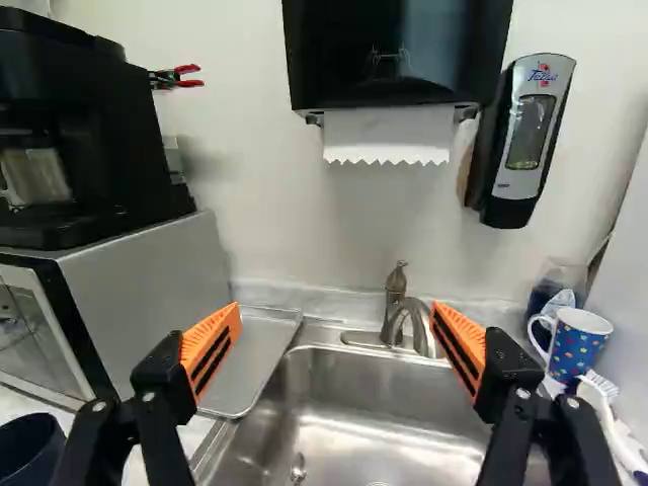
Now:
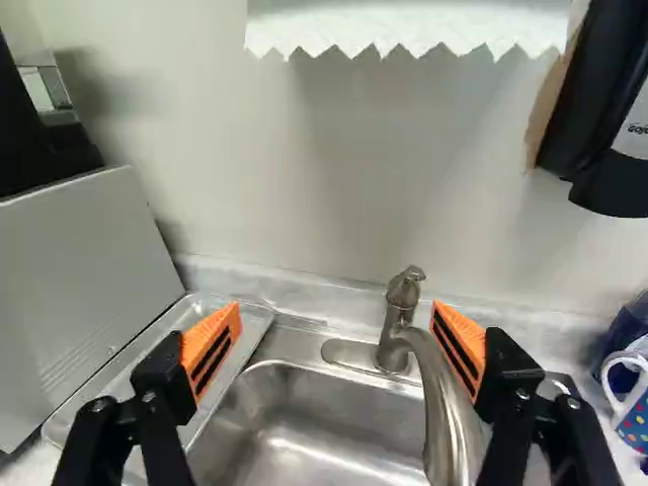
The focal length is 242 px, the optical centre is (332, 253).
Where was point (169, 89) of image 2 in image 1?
[244, 165]
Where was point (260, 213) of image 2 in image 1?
[295, 241]
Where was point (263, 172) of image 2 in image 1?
[300, 214]
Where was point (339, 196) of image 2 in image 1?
[350, 228]
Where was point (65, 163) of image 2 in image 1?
[180, 207]
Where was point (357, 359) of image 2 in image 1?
[367, 340]
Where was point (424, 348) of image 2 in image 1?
[410, 301]
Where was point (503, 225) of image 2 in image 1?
[454, 242]
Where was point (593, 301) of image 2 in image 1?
[520, 290]
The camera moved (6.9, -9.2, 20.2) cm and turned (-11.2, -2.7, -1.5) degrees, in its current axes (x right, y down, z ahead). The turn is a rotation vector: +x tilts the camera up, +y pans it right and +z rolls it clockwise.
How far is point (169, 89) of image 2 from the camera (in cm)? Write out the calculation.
Match in image 1: (244, 165)
Lens distortion: small
With the camera's turn undone = (244, 165) rotated by (11.2, 2.7, 1.5) degrees = (252, 106)
Shift in x = 252 - 169 = 83 px
Pixels from centre = 252 - 332 = -80 px
Depth = (focal length * move right - pixels from centre * move ahead) / shift = (242 * 6.9 - (-80) * 20.2) / 83 = (1669.8 - (-1616)) / 83 = 3285.8 / 83 = 39.6 cm
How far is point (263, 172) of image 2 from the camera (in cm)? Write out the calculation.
Match in image 1: (300, 214)
Lens distortion: small
With the camera's turn undone = (300, 214) rotated by (11.2, 2.7, 1.5) degrees = (312, 163)
Shift in x = 312 - 263 = 49 px
Pixels from centre = 312 - 332 = -20 px
Depth = (focal length * move right - pixels from centre * move ahead) / shift = (242 * 6.9 - (-20) * 20.2) / 49 = (1669.8 - (-404)) / 49 = 2073.8 / 49 = 42.3 cm
